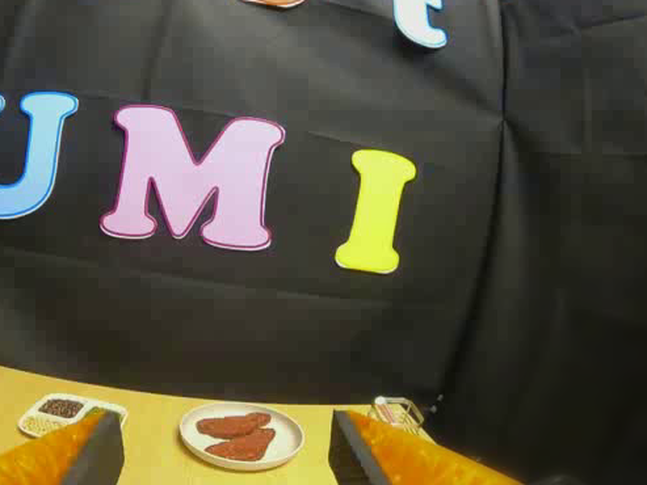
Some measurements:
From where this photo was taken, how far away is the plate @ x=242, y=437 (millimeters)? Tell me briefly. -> Looks like 607 millimeters.
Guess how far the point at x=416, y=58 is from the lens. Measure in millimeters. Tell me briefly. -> Somewhere near 1006 millimeters.
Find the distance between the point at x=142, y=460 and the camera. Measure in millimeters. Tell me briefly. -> 489 millimeters or so.
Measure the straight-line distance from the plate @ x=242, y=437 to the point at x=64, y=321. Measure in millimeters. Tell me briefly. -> 467 millimeters
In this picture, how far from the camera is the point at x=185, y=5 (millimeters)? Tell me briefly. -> Its depth is about 807 millimeters.
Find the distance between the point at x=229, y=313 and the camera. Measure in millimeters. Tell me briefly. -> The point at x=229, y=313 sits about 871 millimeters away.
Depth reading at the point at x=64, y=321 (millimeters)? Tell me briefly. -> The depth is 760 millimeters.
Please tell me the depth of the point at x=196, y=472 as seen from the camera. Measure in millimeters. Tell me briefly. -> 496 millimeters.
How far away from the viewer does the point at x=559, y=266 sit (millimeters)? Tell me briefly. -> That's 949 millimeters.
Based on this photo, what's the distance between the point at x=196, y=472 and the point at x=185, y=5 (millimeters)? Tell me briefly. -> 1049 millimeters or so.
